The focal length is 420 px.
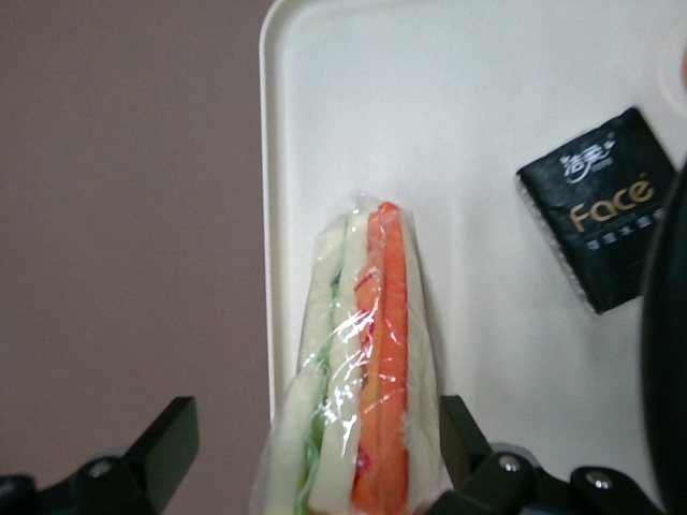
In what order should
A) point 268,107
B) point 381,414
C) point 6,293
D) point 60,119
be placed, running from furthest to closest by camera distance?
point 6,293, point 60,119, point 268,107, point 381,414

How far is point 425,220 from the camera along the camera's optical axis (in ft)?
0.717

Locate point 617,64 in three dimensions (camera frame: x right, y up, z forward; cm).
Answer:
(12.6, 9.0, 19.1)

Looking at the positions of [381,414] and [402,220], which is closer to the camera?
[381,414]

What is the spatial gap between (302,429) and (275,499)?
2.4cm

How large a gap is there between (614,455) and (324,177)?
20.4 cm

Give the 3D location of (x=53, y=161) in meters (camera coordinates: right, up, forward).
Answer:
(-0.209, 0.069, 0.290)

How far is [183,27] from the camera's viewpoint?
257mm

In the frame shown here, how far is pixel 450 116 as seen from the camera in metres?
0.213

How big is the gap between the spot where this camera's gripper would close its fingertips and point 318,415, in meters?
0.007

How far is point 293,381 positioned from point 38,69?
295mm

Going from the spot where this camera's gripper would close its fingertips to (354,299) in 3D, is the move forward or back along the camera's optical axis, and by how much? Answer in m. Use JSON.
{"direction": "forward", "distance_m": 0.030}

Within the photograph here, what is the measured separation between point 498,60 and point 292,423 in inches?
7.65

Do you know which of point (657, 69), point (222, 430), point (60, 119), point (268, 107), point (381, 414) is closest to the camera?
point (381, 414)

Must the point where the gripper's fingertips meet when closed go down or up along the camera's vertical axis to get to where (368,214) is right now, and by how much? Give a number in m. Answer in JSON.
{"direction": "up", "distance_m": 0.076}

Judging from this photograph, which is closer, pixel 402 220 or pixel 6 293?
pixel 402 220

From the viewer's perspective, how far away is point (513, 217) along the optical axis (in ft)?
0.677

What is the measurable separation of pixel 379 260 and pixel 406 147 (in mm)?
67

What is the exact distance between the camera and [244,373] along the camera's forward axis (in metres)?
0.254

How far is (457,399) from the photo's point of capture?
0.432 ft

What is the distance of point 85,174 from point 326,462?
256 mm

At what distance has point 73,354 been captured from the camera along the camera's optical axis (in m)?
0.292

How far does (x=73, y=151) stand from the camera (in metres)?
0.285

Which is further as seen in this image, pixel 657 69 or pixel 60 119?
pixel 60 119

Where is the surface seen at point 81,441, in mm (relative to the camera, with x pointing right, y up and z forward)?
(-192, -132, 294)

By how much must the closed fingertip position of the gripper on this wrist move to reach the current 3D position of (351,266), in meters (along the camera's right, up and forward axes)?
(0.011, 0.049, 0.042)

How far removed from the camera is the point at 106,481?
0.091 m
